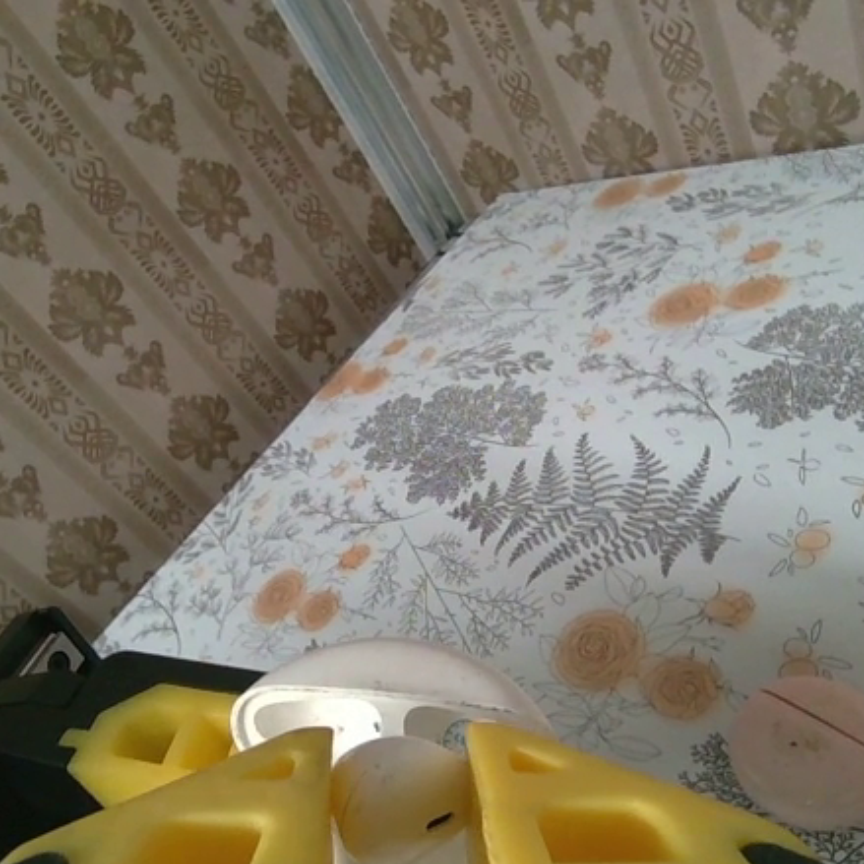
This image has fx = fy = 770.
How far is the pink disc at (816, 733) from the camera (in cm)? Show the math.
Actual span ≈ 4.7 cm
Endpoints: (816, 678), (816, 829)
Span in the image = 829 - 678 = 151 px
Depth = focal length * actual span / span in the image = 770 * 4.7 / 151 = 24.0 cm
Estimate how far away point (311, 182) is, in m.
0.71
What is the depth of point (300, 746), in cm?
8.4
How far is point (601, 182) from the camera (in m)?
0.64
